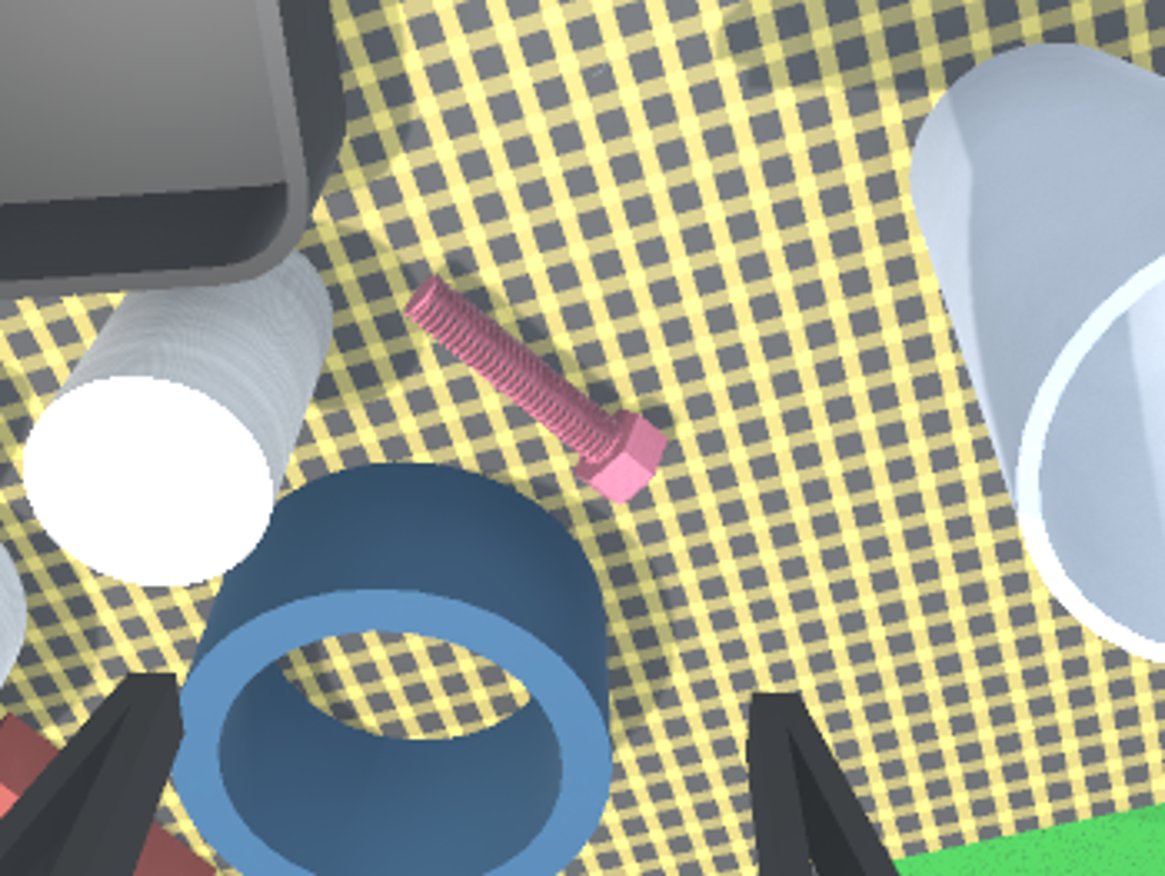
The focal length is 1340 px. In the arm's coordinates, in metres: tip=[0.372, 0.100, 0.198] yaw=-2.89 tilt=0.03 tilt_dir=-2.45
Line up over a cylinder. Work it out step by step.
Cylinder: at (181, 424)
Going straight down, the gripper lands at: (525, 85)
Error right in the image ~ -0.058 m
Error up in the image ~ -0.041 m
Image right, in the arm's axes = (cos(yaw), sin(yaw)) = (cos(-2.89), sin(-2.89)) = (-0.969, -0.249)
Image up, in the arm's axes = (-sin(yaw), cos(yaw)) = (0.249, -0.969)
Move = error right * image right + error up * image up = -0.058 * (-0.969, -0.249) + (-0.041) * (0.249, -0.969) = (0.046, 0.054) m
Goal = tip + move = (0.372, 0.100) + (0.046, 0.054) = (0.418, 0.154) m
Distance to move = sqrt(0.046**2 + 0.054**2) = 0.071 m
Lined up to begin with (within 0.02 m)? 0.071 >= 0.02, so no
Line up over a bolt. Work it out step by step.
Bolt: at (544, 391)
Going straight down, the gripper lands at: (525, 85)
Error right in the image ~ 0.005 m
Error up in the image ~ -0.065 m
Image right, in the arm's axes = (cos(yaw), sin(yaw)) = (cos(-2.89), sin(-2.89)) = (-0.969, -0.249)
Image up, in the arm's axes = (-sin(yaw), cos(yaw)) = (0.249, -0.969)
Move = error right * image right + error up * image up = 0.005 * (-0.969, -0.249) + (-0.065) * (0.249, -0.969) = (-0.021, 0.062) m
Goal = tip + move = (0.372, 0.100) + (-0.021, 0.062) = (0.351, 0.162) m
Distance to move = sqrt((-0.021)**2 + 0.062**2) = 0.065 m
Lined up to begin with (within 0.02 m)? 0.065 >= 0.02, so no
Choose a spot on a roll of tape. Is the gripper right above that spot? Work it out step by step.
Roll of tape: at (387, 794)
Going straight down, the gripper lands at: (525, 85)
Error right in the image ~ -0.034 m
Error up in the image ~ -0.179 m
Image right, in the arm's axes = (cos(yaw), sin(yaw)) = (cos(-2.89), sin(-2.89)) = (-0.969, -0.249)
Image up, in the arm's axes = (-sin(yaw), cos(yaw)) = (0.249, -0.969)
Move = error right * image right + error up * image up = -0.034 * (-0.969, -0.249) + (-0.179) * (0.249, -0.969) = (-0.012, 0.182) m
Goal = tip + move = (0.372, 0.100) + (-0.012, 0.182) = (0.360, 0.282) m
Distance to move = sqrt((-0.012)**2 + 0.182**2) = 0.182 m
Lined up (within 0.02 m)? 0.182 >= 0.02, so no
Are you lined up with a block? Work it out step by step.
Block: at (161, 874)
Going straight down, the gripper lands at: (525, 85)
Error right in the image ~ -0.098 m
Error up in the image ~ -0.215 m
Image right, in the arm's axes = (cos(yaw), sin(yaw)) = (cos(-2.89), sin(-2.89)) = (-0.969, -0.249)
Image up, in the arm's axes = (-sin(yaw), cos(yaw)) = (0.249, -0.969)
Move = error right * image right + error up * image up = -0.098 * (-0.969, -0.249) + (-0.215) * (0.249, -0.969) = (0.041, 0.233) m
Goal = tip + move = (0.372, 0.100) + (0.041, 0.233) = (0.413, 0.333) m
Distance to move = sqrt(0.041**2 + 0.233**2) = 0.237 m
Lined up (within 0.02 m)? 0.237 >= 0.02, so no
